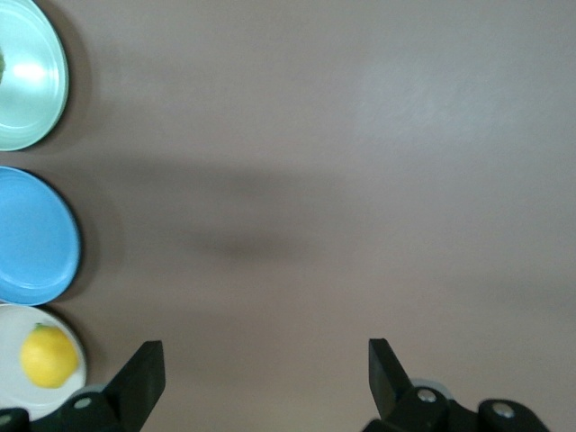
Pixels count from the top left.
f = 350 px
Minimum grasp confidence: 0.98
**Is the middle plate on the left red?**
No, the middle plate on the left is blue.

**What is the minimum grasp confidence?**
It is 0.98.

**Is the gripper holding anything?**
No, there is nothing between the gripper's fingers.

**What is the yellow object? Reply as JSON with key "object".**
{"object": "lemon"}

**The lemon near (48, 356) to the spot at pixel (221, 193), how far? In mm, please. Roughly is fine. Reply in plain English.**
Somewhere around 329 mm.

